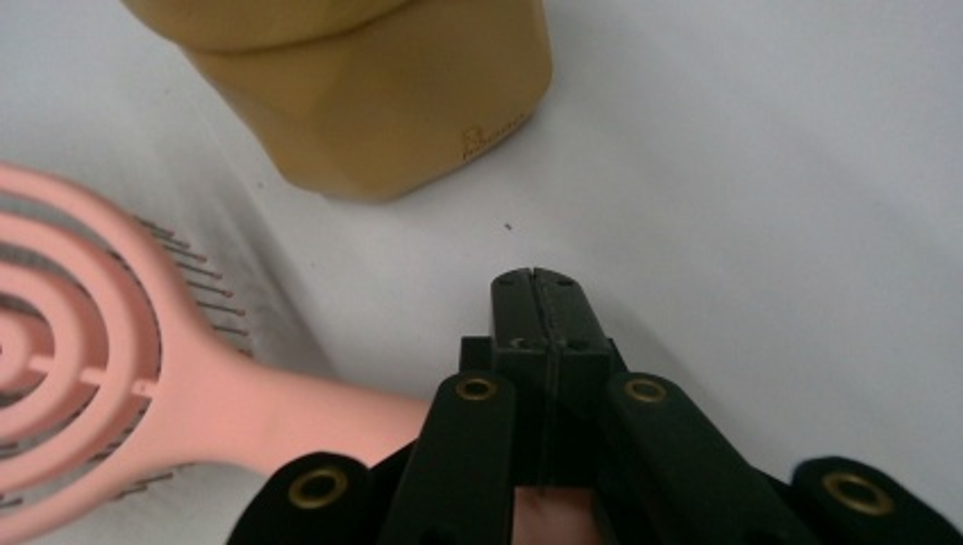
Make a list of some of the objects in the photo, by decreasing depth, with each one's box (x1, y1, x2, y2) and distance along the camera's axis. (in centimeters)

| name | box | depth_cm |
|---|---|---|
| pink hair brush | [0, 164, 425, 543] | 9.6 |
| mustard yellow pot | [125, 0, 552, 200] | 9.1 |

